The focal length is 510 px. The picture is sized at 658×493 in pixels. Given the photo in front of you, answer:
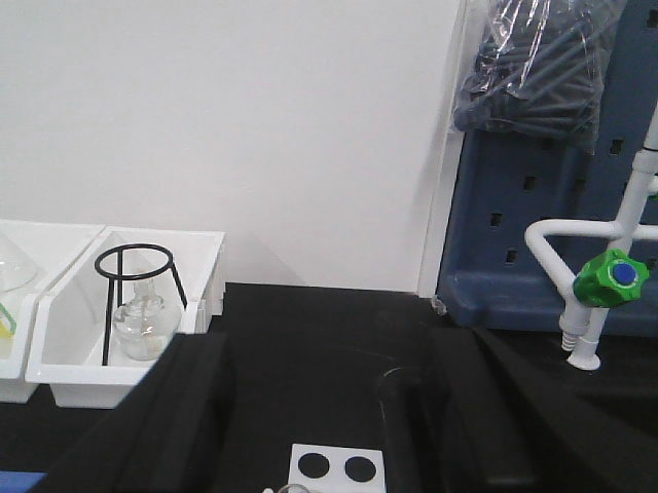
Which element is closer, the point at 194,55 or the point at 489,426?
the point at 489,426

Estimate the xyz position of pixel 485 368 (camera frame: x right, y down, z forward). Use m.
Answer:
(0.029, 0.026, 0.098)

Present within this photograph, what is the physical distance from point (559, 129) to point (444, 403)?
0.584m

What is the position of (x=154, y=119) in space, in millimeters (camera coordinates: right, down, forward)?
(-232, -150, 678)

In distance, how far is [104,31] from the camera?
0.633 m

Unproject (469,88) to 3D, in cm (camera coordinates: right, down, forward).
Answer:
(15.8, -16.5, 58.8)

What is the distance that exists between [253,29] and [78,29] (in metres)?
0.213

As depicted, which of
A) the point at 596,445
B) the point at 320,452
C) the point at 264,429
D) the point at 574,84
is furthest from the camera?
the point at 574,84

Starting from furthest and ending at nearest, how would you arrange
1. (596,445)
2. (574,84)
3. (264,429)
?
1. (574,84)
2. (264,429)
3. (596,445)

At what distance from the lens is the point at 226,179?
713mm

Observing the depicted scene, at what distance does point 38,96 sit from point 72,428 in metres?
0.420

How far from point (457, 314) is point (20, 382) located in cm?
51.2

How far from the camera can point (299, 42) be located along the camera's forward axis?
0.639 metres

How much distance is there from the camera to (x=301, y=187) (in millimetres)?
719

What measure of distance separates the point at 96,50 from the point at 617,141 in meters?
0.672

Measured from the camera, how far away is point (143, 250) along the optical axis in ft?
1.973

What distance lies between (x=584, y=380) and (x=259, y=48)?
57.0 centimetres

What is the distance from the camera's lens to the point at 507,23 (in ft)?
1.891

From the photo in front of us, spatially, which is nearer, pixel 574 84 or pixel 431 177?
pixel 574 84

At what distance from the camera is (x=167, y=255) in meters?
0.591

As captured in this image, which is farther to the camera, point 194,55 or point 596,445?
point 194,55

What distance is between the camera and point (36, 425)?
50.6 cm

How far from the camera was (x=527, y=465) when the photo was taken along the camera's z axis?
7.6 cm
